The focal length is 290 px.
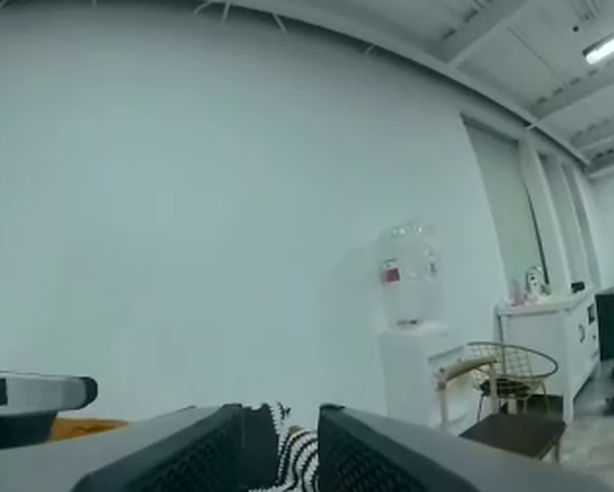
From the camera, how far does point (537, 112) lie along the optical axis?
3.169 metres

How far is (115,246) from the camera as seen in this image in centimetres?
97.2

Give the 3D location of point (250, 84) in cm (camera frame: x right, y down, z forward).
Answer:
(-28.6, -85.0, 143.1)

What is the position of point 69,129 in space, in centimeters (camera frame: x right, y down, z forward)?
(-97.2, -49.1, 96.1)

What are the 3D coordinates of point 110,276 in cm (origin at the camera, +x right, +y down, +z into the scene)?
(-71.5, 10.9, 94.0)

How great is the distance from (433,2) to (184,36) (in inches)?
70.09

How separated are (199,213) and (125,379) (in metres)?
0.699

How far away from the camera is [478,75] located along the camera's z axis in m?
2.513

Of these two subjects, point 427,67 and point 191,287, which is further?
point 427,67

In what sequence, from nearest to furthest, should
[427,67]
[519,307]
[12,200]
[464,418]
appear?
1. [12,200]
2. [464,418]
3. [519,307]
4. [427,67]

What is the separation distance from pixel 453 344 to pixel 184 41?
78.80 inches

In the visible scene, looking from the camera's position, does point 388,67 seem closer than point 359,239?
No

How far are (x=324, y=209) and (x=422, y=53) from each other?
1.681 meters

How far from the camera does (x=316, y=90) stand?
5.383ft

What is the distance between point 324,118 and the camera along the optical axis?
161.0cm

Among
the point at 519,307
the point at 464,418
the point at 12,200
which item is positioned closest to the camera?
the point at 12,200

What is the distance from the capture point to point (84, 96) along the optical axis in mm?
1014

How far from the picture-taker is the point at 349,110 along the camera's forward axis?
68.15 inches

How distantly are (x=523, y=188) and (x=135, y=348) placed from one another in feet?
13.861

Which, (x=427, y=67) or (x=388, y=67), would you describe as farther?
(x=427, y=67)

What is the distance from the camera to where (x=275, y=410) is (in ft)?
3.469

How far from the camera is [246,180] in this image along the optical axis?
1.292 m

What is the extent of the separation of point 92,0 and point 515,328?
3361mm
